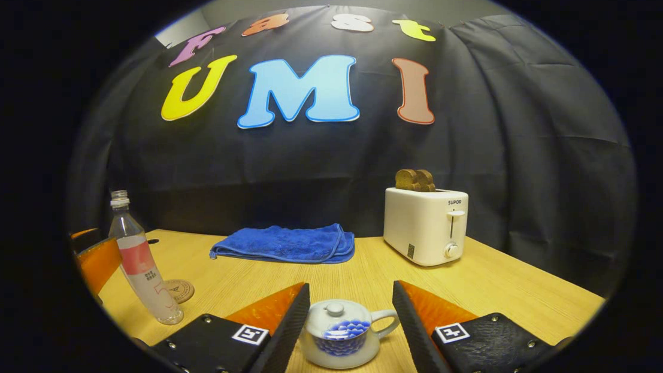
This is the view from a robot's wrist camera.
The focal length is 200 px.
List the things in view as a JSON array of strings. ["plastic bottle", "round coaster", "blue towel", "teapot", "toaster", "bread slices", "table", "black curtain", "colorful letters", "gripper fingers"]
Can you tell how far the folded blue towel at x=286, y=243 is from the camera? 16.5 inches.
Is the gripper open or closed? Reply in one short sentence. The gripper is open.
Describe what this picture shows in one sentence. A fisheye view from a gripper shows its two fingers on either side of a small blue and white teapot on a wooden table, with a bottle, a blue towel and a toaster holding bread behind it, and colorful letters on a black curtain.
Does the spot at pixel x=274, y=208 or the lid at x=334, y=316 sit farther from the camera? The spot at pixel x=274, y=208.
